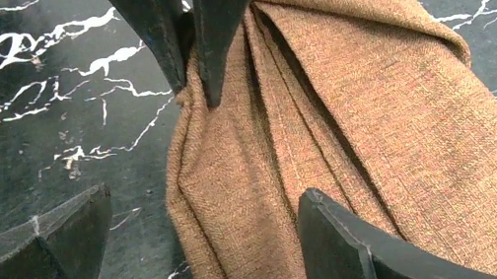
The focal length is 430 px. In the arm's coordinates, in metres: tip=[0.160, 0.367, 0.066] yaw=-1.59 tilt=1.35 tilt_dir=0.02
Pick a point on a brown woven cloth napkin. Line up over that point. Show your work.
Brown woven cloth napkin: at (357, 115)
Going straight down, the gripper lands at: (214, 215)
Error right in the image ≈ 0.063 m
Error up in the image ≈ 0.045 m
Image right, in the arm's axes = (cos(yaw), sin(yaw)) = (cos(-1.59), sin(-1.59)) = (-0.019, -1.000)
Image up, in the arm's axes = (-sin(yaw), cos(yaw)) = (1.000, -0.019)
Move = error right × image right + error up × image up = 0.063 × (-0.019, -1.000) + 0.045 × (1.000, -0.019) = (0.044, -0.064) m
New position = tip + move = (0.160, 0.367) + (0.044, -0.064) = (0.204, 0.303) m
Length of the move = √(0.044² + (-0.064)²) = 0.078 m
Lined up already (within 0.02 m)? 0.078 ≥ 0.02, so no
